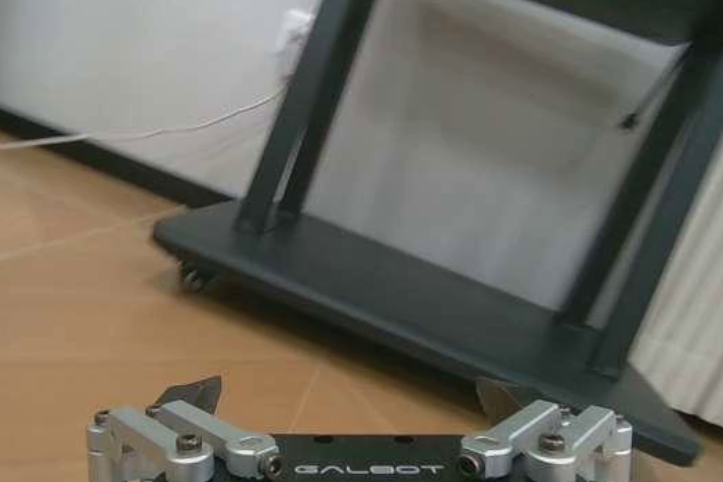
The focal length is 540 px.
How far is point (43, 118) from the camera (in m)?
1.038
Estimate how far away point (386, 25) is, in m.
0.880
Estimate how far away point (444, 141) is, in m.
0.903
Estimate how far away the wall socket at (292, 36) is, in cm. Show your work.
Actual span ≈ 10.8 cm
Edges: (280, 75), (301, 12)
Span in pixels = √((301 − 280)² + (75 − 12)²) = 66 px
Distance = focal length × actual span ÷ span in pixels = 540 × 10.8 ÷ 66 = 88.4 cm
